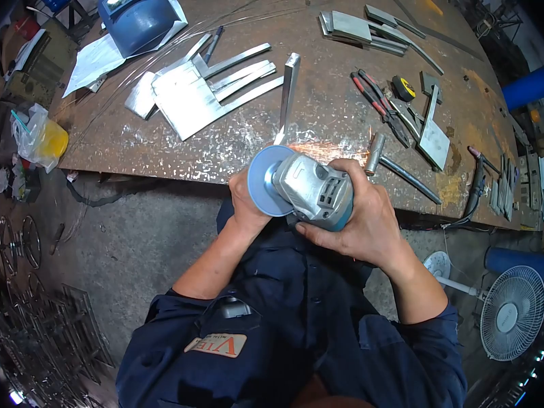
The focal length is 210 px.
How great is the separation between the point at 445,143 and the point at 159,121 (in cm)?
65.3

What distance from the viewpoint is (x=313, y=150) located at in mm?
375

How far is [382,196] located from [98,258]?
1.526 m

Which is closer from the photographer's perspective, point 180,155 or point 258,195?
point 258,195

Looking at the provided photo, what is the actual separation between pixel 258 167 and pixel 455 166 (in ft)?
1.697

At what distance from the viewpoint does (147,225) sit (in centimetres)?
99.8

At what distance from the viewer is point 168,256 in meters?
1.017

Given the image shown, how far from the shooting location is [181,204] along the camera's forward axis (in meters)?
1.015

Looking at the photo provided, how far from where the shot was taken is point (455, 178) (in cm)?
38.2

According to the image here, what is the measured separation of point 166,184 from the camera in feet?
3.246

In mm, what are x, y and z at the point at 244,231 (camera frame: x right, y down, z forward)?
(-44, 44, 333)

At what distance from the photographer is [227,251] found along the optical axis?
334 mm

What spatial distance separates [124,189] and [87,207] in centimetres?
44.2

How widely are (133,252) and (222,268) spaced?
3.279ft

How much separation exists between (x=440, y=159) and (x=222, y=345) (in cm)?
53.9

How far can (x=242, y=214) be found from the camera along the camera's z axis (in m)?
0.322

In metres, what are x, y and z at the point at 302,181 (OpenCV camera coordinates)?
(0.032, -0.024, 0.224)

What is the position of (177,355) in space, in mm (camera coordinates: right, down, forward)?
(-115, 186, 187)

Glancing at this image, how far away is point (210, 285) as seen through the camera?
33.4 cm
